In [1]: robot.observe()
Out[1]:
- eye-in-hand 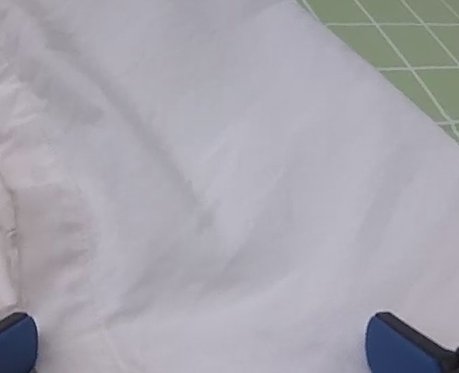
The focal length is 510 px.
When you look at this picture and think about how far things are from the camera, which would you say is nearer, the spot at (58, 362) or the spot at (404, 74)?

spot at (58, 362)

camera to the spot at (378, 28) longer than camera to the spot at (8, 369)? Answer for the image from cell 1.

Yes.

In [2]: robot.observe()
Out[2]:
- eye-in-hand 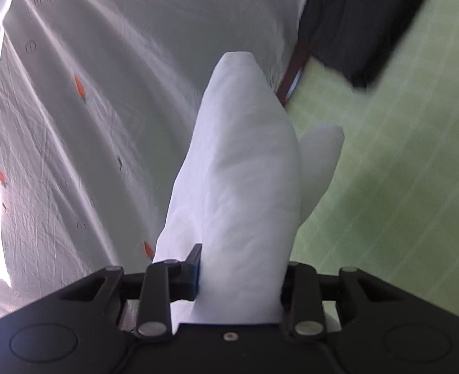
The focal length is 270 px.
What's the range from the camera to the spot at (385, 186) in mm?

274

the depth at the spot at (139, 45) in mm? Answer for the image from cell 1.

231

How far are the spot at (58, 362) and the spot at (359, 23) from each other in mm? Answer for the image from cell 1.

263

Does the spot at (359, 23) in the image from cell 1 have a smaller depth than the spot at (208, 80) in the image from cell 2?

Yes.

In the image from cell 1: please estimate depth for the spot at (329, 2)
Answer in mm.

316

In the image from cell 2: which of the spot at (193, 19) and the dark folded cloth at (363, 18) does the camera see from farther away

spot at (193, 19)

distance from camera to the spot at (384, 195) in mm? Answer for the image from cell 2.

273

